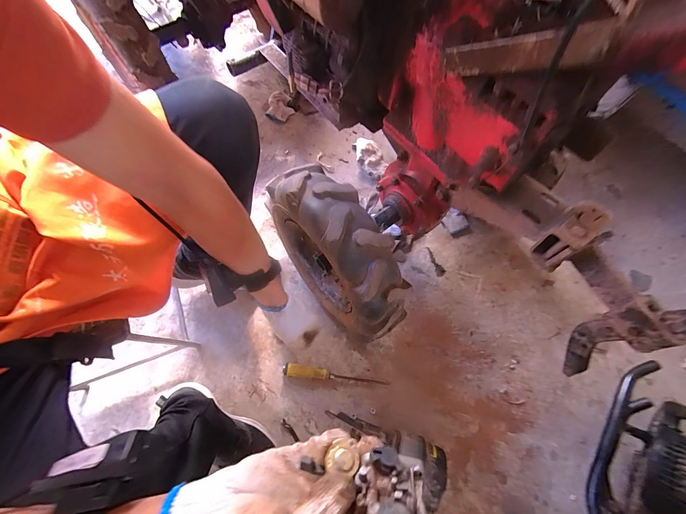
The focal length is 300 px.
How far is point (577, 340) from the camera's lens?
1.729ft

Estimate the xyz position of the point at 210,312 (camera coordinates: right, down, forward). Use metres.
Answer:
(-0.347, 0.147, 0.792)

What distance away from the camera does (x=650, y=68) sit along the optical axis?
0.280 meters

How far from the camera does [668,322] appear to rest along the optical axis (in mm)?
395

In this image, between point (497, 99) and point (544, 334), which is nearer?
point (497, 99)

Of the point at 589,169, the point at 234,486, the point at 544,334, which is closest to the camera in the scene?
the point at 234,486

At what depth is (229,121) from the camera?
489mm

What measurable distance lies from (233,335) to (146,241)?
1.463 ft

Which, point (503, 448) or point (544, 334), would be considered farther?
point (544, 334)

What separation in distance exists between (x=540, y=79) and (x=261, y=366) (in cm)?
75.6

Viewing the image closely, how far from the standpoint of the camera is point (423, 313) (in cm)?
81.9

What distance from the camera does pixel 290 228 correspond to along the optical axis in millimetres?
677

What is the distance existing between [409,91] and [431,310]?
0.549m

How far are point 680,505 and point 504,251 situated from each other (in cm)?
57.5

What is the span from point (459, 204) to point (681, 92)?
2.819 ft

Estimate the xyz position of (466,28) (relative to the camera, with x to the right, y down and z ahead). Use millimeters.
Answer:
(158, -293, 385)

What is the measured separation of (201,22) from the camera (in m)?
0.888

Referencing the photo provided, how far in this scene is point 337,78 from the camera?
47.9 cm

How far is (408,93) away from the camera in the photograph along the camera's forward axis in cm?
48.6

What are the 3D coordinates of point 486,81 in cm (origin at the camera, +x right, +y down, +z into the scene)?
(17.5, -21.4, 36.6)

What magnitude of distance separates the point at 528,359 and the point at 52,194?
0.999m

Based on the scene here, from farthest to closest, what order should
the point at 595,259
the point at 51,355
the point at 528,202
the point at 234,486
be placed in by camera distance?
the point at 528,202 → the point at 595,259 → the point at 51,355 → the point at 234,486

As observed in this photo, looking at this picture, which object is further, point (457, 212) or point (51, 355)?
point (457, 212)
